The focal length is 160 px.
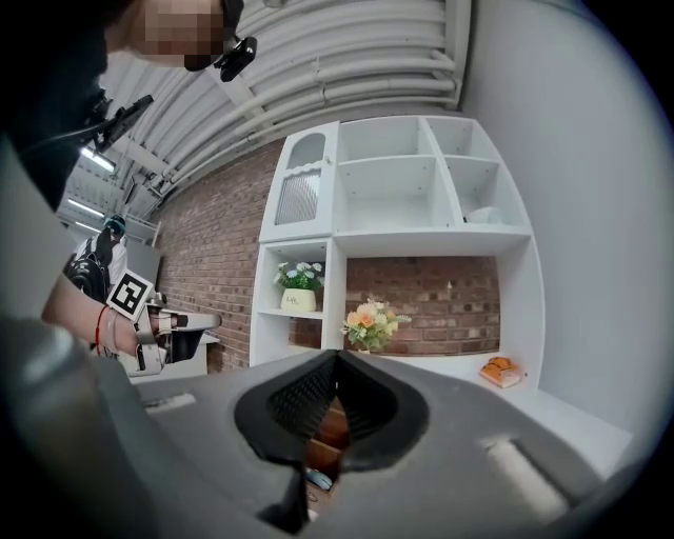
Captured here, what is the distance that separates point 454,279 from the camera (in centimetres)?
64.8

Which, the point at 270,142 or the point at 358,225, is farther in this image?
the point at 270,142

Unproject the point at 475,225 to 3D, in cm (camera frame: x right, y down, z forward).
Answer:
(41.7, -13.5, 38.6)

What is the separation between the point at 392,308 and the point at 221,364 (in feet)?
3.926

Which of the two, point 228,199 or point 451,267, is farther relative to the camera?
point 228,199

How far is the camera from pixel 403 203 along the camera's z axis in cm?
70.9

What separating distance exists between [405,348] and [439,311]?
0.230 metres

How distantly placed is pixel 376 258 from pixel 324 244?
33.1cm

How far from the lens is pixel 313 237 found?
0.517 metres

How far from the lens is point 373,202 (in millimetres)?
751

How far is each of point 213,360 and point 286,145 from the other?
1.493 meters

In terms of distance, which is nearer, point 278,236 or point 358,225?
point 278,236

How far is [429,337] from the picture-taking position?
24.61 inches

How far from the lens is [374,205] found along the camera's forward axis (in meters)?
0.747

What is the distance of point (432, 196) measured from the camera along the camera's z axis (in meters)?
0.578

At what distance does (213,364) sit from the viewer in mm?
893

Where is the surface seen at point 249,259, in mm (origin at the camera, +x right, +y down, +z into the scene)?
(-598, -70, 976)

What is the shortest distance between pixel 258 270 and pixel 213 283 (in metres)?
0.822

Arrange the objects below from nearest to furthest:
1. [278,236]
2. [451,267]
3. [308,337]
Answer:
[278,236]
[451,267]
[308,337]

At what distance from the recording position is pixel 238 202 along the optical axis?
3.789ft

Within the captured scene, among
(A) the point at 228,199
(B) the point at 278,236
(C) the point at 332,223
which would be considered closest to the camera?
(C) the point at 332,223

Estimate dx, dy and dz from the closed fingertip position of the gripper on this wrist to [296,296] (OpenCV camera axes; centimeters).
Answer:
(-14.0, 3.9, 43.1)

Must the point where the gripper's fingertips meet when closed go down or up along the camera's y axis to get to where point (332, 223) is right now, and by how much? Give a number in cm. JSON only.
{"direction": "up", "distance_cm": 20.3}

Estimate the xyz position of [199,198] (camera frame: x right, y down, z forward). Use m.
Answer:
(-1.650, -0.851, 1.430)

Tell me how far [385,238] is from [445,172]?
0.338 m

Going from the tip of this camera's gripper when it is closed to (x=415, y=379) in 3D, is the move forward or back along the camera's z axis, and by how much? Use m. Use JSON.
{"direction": "back", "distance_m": 0.043}

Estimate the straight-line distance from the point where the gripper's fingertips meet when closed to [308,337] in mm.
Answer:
739
